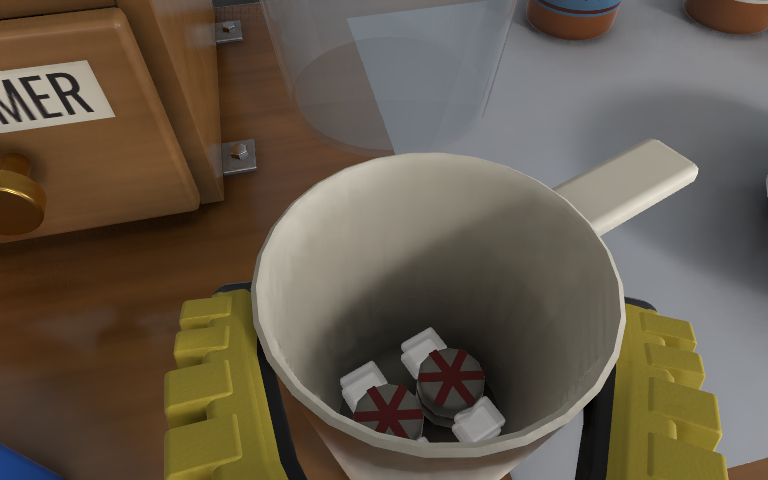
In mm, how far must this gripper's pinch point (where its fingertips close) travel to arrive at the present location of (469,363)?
56

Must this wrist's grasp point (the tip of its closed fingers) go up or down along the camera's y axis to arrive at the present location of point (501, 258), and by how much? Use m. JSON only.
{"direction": "up", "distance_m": 0.021}

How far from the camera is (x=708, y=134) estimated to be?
11.43 inches

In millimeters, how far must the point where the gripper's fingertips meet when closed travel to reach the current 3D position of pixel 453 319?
62

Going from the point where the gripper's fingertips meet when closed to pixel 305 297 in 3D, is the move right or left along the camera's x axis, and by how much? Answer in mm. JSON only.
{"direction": "left", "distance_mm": 32}

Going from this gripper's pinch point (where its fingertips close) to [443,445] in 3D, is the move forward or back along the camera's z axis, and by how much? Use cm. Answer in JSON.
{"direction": "back", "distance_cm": 3.0}

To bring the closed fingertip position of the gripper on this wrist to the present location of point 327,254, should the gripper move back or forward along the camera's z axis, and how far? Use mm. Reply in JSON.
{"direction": "forward", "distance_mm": 25}

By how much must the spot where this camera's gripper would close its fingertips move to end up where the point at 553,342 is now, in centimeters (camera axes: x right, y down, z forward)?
(3.4, 0.1, 1.9)

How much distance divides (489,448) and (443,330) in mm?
98

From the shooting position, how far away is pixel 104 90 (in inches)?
7.43

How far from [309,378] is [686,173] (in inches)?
4.57

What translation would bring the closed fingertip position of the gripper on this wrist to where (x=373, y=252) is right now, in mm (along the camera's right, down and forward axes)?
(-14, -22, 38)

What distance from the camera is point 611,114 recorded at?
30.2 centimetres

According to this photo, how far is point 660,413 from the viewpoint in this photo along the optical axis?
0.09m

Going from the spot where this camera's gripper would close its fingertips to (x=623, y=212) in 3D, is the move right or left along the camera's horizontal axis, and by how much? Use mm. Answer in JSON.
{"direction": "right", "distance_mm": 50}

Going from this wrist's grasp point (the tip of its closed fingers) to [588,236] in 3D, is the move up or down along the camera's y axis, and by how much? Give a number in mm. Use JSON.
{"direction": "up", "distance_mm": 27}

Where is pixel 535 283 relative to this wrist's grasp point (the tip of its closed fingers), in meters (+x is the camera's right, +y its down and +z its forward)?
(0.031, -0.014, 0.025)

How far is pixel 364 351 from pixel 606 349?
0.10 m

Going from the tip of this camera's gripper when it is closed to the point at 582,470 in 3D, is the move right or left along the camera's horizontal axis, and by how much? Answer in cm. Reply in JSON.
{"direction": "right", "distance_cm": 2.4}

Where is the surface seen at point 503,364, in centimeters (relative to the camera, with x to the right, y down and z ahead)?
(3.9, 4.1, 17.1)
